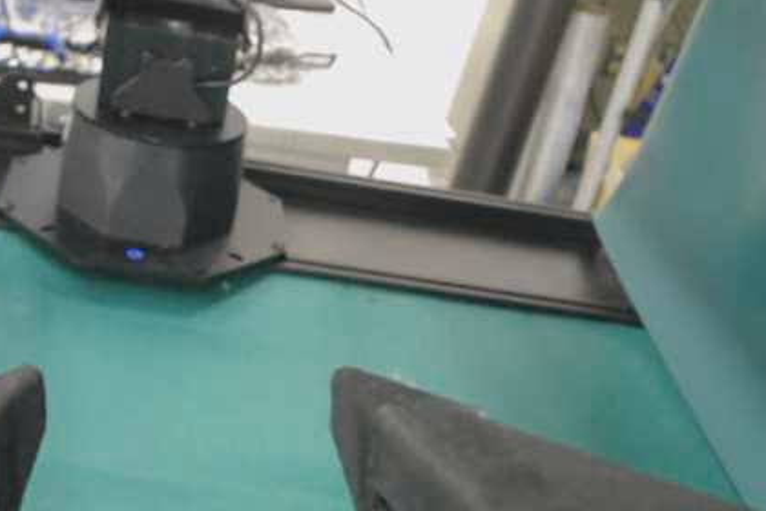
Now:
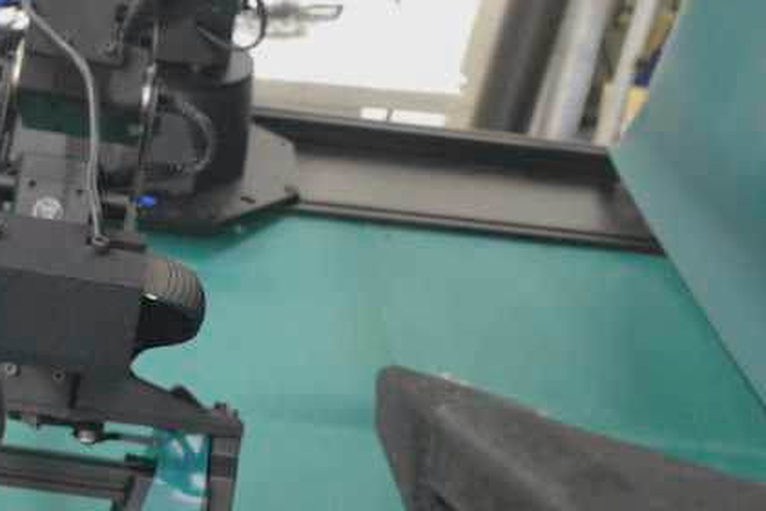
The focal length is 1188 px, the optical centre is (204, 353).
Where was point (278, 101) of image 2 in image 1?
[266, 152]
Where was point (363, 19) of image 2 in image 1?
[356, 67]
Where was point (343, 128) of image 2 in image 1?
[330, 185]
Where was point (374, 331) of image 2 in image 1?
hidden
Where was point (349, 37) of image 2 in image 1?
[342, 86]
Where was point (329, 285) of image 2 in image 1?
[311, 347]
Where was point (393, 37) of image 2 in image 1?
[384, 87]
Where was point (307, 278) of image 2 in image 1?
[290, 338]
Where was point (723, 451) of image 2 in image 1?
out of view
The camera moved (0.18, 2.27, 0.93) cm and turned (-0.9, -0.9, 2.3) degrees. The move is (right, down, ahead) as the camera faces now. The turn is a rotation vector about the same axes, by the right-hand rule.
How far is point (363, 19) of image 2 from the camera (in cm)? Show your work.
Same point in image 1: (356, 67)
Lens distortion: small
Corrected for the turn = (356, 67) rotated by (0.9, 0.9, -2.3) degrees = (364, 40)
Parallax in y = 40 - 19 = 21 px
Pixels from centre = 40 - 353 = -313 px
Depth = (focal length × move down - pixels from centre × move ahead) / parallax = (1188 × 2.27 - (-313) × 0.93) / 21 = (2696.76 - (-291.09)) / 21 = 2987.85 / 21 = 142.3 cm
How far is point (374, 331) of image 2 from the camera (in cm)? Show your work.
Same point in image 1: hidden, so can't triangulate
Estimated depth ≈ 69.0 cm
